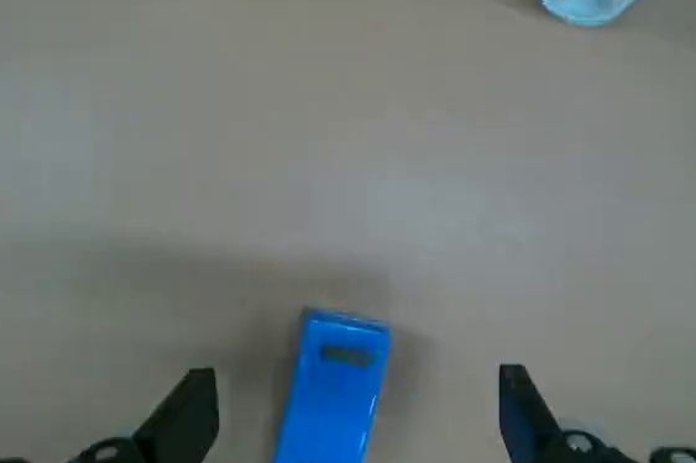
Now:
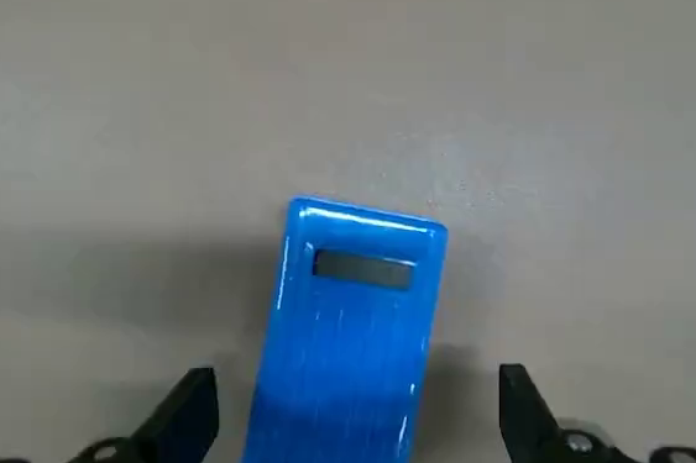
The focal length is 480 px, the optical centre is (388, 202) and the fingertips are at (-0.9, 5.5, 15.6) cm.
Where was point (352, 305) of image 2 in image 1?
[340, 375]
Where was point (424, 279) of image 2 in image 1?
[378, 362]
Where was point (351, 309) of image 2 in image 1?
[337, 377]
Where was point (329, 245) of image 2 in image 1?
[328, 343]
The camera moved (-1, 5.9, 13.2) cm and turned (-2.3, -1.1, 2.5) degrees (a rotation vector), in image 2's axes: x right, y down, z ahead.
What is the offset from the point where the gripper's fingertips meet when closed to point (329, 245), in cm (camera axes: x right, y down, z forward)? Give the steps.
In image 1: (328, 343)
Lens distortion: small
Without the rotation = (328, 343) rotated by (2.3, 1.1, -2.5) degrees = (344, 324)
Parallax in y = 324 - 245 = 79 px
Pixels from centre = 324 - 202 = 122 px
Depth = (focal length · move down - pixels from centre · move ahead) / parallax = (480 · 5.9 - 122 · 13.2) / 79 = (2832 - 1610.4) / 79 = 1221.6 / 79 = 15.5 cm
Right of the camera = (x - centre x) · depth / focal length = (329 - 388) · 15.5 / 480 = -1.9 cm
Down from the camera = (y - centre y) · depth / focal length = (245 - 202) · 15.5 / 480 = 1.4 cm
Offset = (right, down, depth) - fingertips = (-1.9, 1.4, 15.5) - (-0.9, 5.5, 15.6) = (-1.0, -4.1, -0.1) cm
Would closing now pinch that exact spot? no
